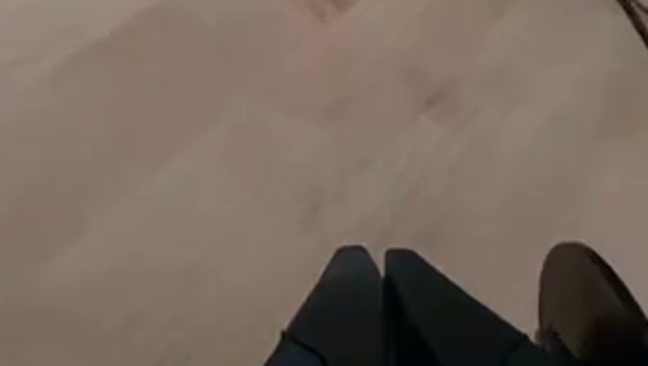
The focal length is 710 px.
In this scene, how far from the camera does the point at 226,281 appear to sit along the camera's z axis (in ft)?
0.638

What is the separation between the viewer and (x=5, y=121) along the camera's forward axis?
0.193 m

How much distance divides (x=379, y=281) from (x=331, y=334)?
18 mm

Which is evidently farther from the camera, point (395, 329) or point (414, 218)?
point (414, 218)

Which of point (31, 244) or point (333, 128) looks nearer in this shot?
point (31, 244)

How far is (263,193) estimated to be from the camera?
8.29 inches

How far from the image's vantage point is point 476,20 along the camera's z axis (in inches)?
10.94

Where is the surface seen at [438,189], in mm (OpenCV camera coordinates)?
(38, 2, 234)

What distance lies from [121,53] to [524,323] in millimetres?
149

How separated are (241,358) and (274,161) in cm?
6.1

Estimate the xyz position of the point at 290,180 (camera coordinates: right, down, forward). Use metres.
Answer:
(-0.010, -0.001, 0.216)

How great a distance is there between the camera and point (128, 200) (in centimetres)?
19.5

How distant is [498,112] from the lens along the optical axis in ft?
0.851

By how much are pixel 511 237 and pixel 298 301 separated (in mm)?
79

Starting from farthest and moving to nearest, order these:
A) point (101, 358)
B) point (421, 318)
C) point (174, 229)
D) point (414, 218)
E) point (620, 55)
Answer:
1. point (620, 55)
2. point (414, 218)
3. point (174, 229)
4. point (101, 358)
5. point (421, 318)

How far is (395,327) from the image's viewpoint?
8.5 cm

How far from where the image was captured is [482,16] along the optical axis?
28.1cm
